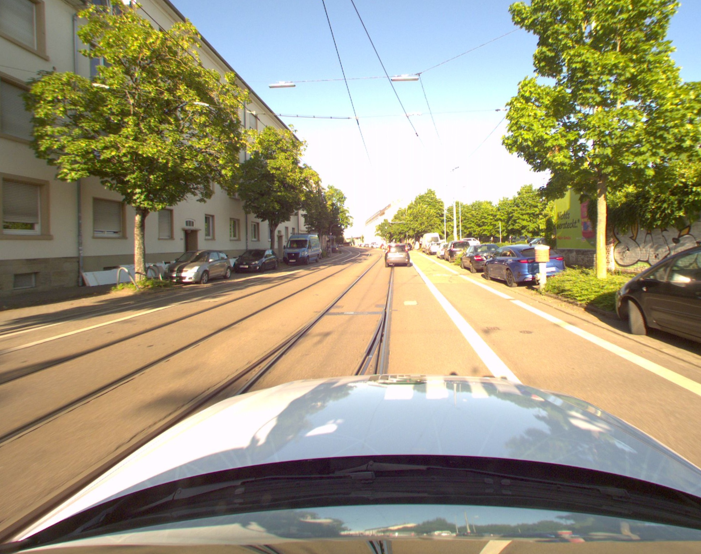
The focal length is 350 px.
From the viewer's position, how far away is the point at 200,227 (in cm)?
2315

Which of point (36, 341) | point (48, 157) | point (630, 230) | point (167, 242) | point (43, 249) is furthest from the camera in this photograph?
point (167, 242)

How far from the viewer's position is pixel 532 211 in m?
60.9

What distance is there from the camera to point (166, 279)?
1615 centimetres

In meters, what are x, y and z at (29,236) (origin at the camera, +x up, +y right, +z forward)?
(1.44, -10.73, 13.28)

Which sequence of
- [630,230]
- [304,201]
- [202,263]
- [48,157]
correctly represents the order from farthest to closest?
1. [304,201]
2. [202,263]
3. [48,157]
4. [630,230]

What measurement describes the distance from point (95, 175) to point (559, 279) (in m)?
15.6

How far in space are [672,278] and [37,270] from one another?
17423 mm

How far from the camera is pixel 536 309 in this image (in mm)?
7725

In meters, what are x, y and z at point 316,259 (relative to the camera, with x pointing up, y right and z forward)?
(1.64, -2.87, 32.95)

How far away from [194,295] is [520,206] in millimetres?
67251

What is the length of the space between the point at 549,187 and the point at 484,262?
23.8 ft

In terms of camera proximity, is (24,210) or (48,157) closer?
(48,157)

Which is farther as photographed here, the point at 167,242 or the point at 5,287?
the point at 167,242

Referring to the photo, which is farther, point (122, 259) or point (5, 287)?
point (122, 259)

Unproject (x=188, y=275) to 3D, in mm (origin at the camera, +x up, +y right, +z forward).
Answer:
(146, -6781, 16097)

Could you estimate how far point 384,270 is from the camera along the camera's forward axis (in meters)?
20.4

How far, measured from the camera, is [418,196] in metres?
67.0

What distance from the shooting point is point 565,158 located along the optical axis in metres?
7.45

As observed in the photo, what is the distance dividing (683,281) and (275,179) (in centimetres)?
2343

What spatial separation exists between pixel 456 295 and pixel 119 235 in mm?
15282

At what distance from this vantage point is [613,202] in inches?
436

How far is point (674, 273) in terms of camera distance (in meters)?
4.49
